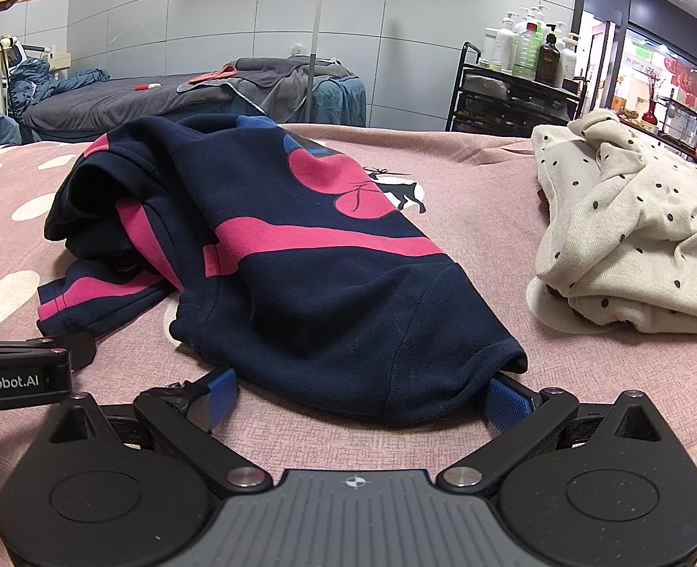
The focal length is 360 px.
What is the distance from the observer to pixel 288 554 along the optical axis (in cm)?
4.0

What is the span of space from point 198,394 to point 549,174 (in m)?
0.249

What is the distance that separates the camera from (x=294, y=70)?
2.756 feet

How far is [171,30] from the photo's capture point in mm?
1343

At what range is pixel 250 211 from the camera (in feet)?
0.543

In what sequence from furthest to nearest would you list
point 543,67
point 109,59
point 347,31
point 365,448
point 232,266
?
point 109,59 > point 347,31 > point 543,67 > point 232,266 > point 365,448

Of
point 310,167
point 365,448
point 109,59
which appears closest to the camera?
point 365,448

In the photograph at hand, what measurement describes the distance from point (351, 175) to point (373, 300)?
12.3cm

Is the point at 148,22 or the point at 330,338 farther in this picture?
the point at 148,22

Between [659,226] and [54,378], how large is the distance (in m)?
0.288

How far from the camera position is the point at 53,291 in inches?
7.08

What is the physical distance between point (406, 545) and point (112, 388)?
15.3 centimetres

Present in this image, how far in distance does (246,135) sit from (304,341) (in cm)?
12.5

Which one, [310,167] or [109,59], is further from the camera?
[109,59]

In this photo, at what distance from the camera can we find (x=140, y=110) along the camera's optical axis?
34.44 inches

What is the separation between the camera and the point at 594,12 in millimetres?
2181

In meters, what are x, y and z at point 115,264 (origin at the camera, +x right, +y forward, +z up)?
(-0.148, 0.200, 0.012)

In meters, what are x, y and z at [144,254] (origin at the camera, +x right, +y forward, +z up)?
(-0.118, 0.189, 0.016)

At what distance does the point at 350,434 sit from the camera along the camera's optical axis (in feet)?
0.425

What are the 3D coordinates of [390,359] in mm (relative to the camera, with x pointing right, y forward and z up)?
(15, 132, -28)

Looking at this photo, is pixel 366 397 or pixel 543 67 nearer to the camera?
pixel 366 397

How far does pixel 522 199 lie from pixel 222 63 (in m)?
1.619

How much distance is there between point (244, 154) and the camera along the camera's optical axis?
186 millimetres
